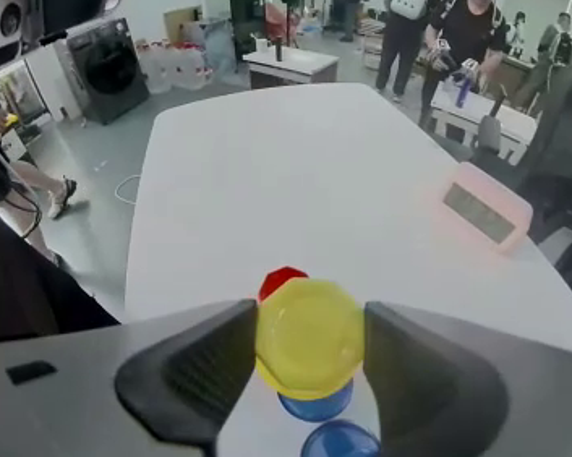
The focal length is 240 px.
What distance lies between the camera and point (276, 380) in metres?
0.11

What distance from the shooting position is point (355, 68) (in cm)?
293.4

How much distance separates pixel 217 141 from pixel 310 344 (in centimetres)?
43.9

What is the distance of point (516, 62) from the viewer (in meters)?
2.09

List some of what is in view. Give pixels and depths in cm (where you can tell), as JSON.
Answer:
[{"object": "red cup", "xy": [281, 282]}, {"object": "yellow cup", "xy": [311, 334], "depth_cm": 10.8}, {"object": "blue cup", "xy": [323, 405]}]

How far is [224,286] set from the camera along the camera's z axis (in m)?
0.29

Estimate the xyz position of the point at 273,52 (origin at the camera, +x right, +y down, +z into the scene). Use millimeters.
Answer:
(-121, -1276, 1496)

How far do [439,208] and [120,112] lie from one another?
105.41 inches

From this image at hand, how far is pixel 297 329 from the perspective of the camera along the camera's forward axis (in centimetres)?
10.9

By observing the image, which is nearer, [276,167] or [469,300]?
[469,300]

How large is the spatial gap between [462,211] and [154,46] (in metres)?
3.04

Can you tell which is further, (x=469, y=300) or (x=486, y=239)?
(x=486, y=239)

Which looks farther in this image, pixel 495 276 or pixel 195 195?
pixel 195 195

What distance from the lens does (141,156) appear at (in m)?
1.61

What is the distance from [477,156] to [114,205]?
185.5cm

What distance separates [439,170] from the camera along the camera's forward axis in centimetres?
39.2

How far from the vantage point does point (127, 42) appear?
164.4cm

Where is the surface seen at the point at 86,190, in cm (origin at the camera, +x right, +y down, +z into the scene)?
(-135.9, -20.5, 141.8)
